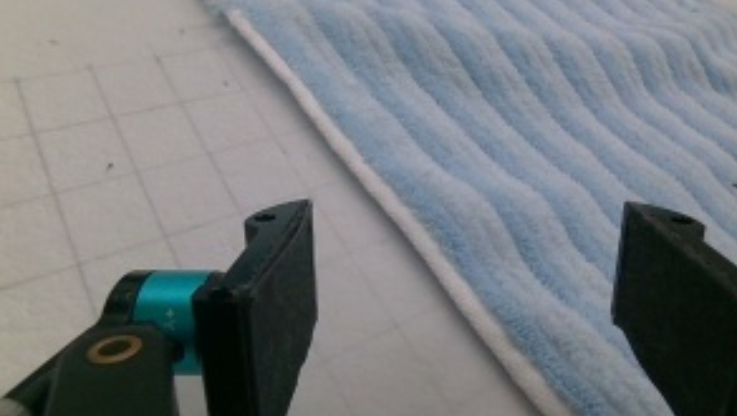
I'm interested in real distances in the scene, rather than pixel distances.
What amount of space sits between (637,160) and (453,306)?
10.1 cm

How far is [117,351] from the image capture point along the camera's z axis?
0.217ft

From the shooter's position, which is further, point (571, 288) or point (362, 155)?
point (362, 155)

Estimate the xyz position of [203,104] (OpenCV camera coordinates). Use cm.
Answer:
(-5.0, -3.2, 17.3)

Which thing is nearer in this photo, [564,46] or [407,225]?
[407,225]

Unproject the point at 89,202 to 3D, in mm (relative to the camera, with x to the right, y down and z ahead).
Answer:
(-70, -1, 142)

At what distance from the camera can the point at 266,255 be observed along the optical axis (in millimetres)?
78

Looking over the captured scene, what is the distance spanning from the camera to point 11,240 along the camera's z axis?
0.132 m

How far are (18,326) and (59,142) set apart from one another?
0.056 m

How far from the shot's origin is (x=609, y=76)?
222 mm

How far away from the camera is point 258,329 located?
0.070 meters

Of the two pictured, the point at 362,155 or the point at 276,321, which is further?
the point at 362,155

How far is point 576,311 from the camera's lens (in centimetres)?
14.2

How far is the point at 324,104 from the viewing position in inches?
7.08

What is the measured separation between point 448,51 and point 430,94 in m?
0.029

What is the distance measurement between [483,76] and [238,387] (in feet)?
0.544

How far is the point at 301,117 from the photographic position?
177 millimetres
